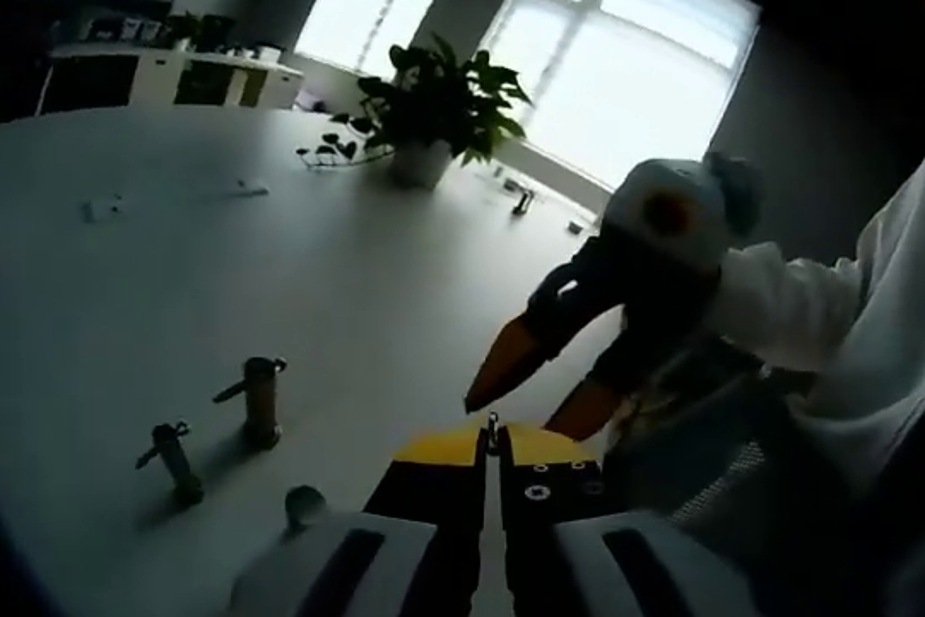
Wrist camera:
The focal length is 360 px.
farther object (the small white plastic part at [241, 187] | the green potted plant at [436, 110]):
the green potted plant
